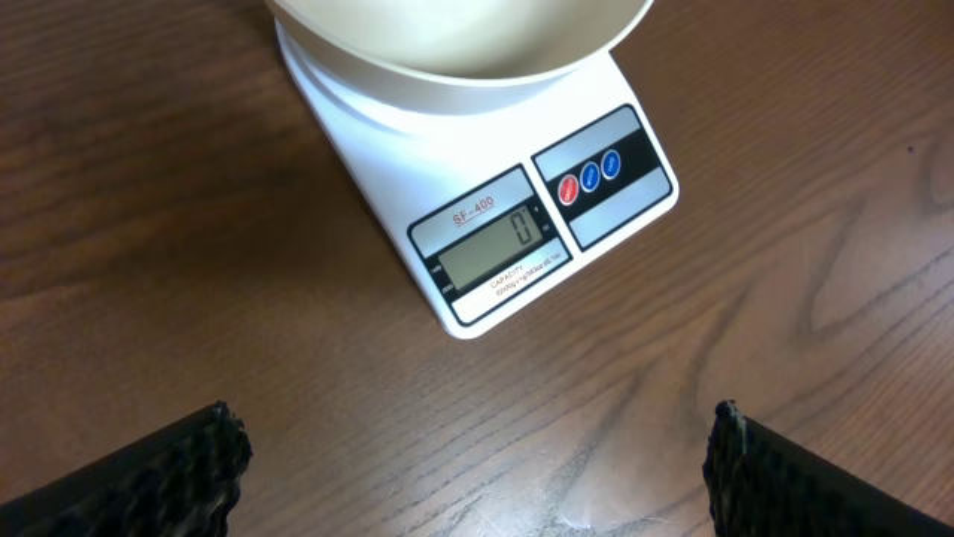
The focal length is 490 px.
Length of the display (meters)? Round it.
Probably 0.05 m.
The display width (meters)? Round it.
About 0.02 m, judging by the image.
